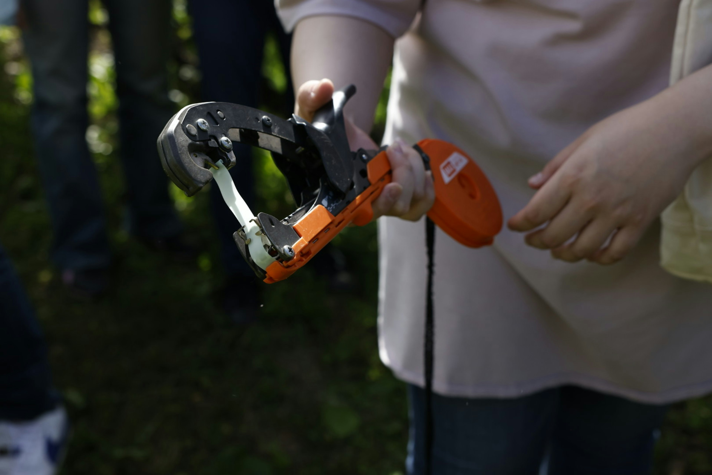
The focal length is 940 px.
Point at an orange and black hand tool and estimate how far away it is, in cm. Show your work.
Pixel: (315, 179)
Edge pixels: (158, 151), (500, 211)
Apparent size = √((500 - 158)² + (211 - 151)²) = 347 px
True size ≈ 27.0 cm
Depth = focal length · true size / apparent size = 940 · 27.0 / 347 = 73.1 cm
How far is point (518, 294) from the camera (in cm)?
94.8
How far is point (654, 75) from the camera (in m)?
0.836
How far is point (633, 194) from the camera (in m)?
0.780
